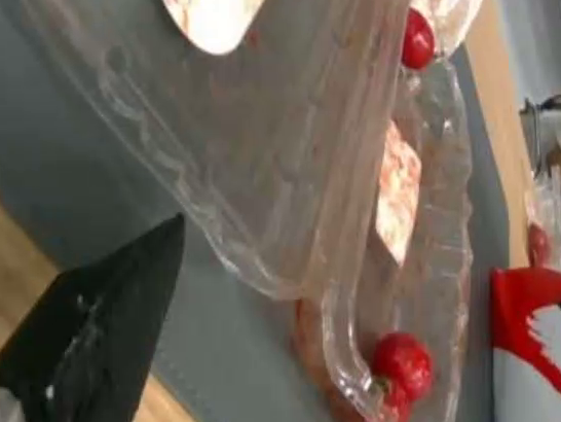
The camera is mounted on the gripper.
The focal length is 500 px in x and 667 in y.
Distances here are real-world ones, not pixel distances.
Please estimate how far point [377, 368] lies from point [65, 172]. 126 millimetres.
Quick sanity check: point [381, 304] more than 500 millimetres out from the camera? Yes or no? No.
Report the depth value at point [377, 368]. 190 millimetres.
